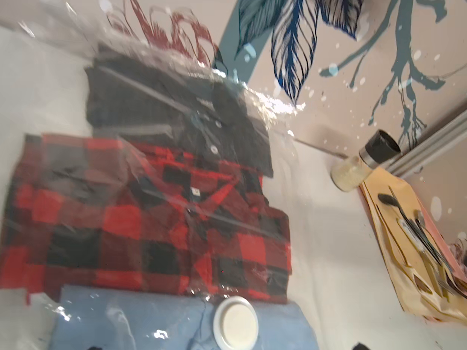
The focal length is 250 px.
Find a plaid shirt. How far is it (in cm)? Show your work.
Location: (122, 216)
Opposite edges: (4, 213), (289, 236)
Span in the image = √((289 − 4)² + (236 − 213)²) = 286 px
Real span ≈ 32.0 cm
Distance from the camera = focal length × real span / span in the image = 250 × 32.0 / 286 = 28.0 cm
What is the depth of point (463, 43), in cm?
54.2
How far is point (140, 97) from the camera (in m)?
0.386
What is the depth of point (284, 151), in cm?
55.2
